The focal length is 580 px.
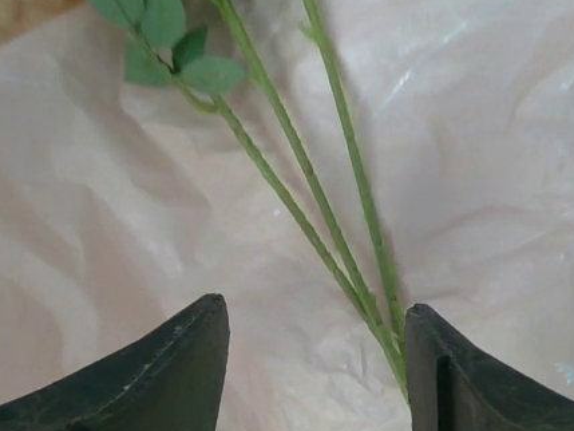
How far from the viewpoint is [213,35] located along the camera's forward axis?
31.6cm

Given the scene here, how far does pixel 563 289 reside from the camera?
0.22m

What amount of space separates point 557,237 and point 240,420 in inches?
6.94

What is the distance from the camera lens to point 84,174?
307 millimetres

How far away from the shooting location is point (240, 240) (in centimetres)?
30.3

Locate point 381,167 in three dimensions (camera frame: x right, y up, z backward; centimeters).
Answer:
(4.4, 2.2, -26.3)

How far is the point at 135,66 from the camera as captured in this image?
0.32 meters

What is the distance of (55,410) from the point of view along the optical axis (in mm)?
79

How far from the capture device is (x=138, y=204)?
30.9 centimetres

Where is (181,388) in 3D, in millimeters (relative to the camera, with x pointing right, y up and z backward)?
(-19, -32, -106)

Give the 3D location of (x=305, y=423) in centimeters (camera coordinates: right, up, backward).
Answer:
(0.9, -10.0, -27.3)

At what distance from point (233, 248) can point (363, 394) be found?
102 mm

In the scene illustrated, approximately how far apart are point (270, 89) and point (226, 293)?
0.352 ft

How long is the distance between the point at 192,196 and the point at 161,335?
207 millimetres

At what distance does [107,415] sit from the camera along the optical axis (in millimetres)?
76

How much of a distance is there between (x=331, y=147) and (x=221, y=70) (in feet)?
0.21

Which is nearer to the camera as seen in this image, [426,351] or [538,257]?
[426,351]

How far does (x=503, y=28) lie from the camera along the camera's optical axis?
24.1cm

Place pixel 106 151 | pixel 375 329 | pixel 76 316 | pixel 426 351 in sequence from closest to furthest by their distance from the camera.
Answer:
pixel 426 351 → pixel 375 329 → pixel 76 316 → pixel 106 151

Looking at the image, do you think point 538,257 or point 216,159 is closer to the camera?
point 538,257

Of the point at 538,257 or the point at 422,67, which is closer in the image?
the point at 538,257

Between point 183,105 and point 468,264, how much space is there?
0.18m

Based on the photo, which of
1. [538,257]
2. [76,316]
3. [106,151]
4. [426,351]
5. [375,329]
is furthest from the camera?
[106,151]
